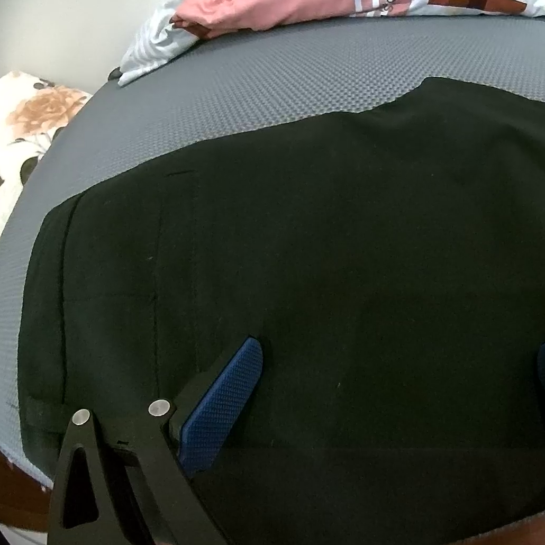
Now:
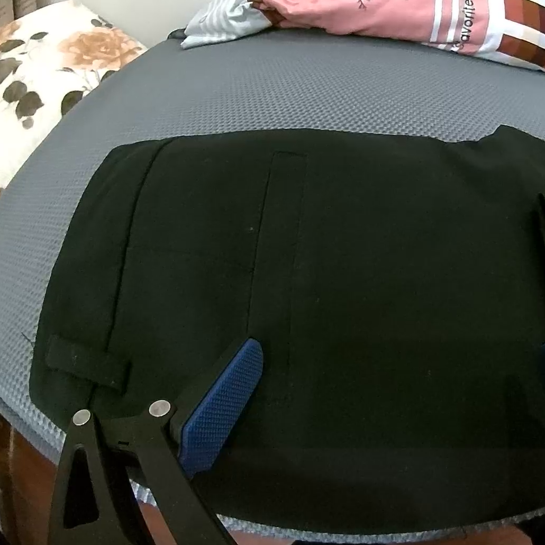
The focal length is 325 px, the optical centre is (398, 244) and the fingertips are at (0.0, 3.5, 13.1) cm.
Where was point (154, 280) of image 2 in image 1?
[83, 328]
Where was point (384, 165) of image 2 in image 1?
[277, 155]
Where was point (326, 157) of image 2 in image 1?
[215, 164]
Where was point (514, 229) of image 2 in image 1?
[446, 187]
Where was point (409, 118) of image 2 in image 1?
[328, 95]
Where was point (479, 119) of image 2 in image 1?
[408, 77]
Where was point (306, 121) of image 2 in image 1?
[223, 127]
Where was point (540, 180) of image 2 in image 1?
[471, 126]
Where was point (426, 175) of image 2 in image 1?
[325, 153]
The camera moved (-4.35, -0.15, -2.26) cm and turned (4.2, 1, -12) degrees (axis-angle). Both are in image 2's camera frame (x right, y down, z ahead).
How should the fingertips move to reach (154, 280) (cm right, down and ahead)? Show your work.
In image 1: (83, 328)
Lens distortion: too large to triangulate
Depth ~ 10.5 cm
Right of the camera ~ -9.9 cm
Down from the camera ~ 1.5 cm
From the fingertips = (right, down, depth) - fingertips = (-9.9, 1.5, 10.5) - (0.0, 3.5, 13.1) = (-9.9, -2.0, -2.6) cm
Is that point where the fingertips would close? no
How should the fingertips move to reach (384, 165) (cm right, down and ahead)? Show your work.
In image 1: (277, 155)
Lens distortion: large, but it has little effect on this depth
With the camera's turn undone = (277, 155) rotated by (-4.2, -1, 12) degrees = (291, 156)
Shift in x = 291 - 384 = -93 px
Pixels from centre = 291 - 398 = -107 px
Depth = (focal length * move right - pixels from centre * move ahead) / shift = (325 * (-4.35) - (-107) * (-2.26)) / (-93) = (-1413.75 - 241.82) / (-93) = -1655.57 / (-93) = 17.8 cm
Right of the camera = (x - centre x) * depth / focal length = (384 - 398) * 17.8 / 325 = -0.8 cm
Down from the camera = (y - centre y) * depth / focal length = (165 - 244) * 17.8 / 325 = -4.3 cm
From the fingertips = (right, down, depth) - fingertips = (-0.8, -4.3, 17.8) - (0.0, 3.5, 13.1) = (-0.8, -7.8, 4.7) cm
Is that point where the fingertips would close? no
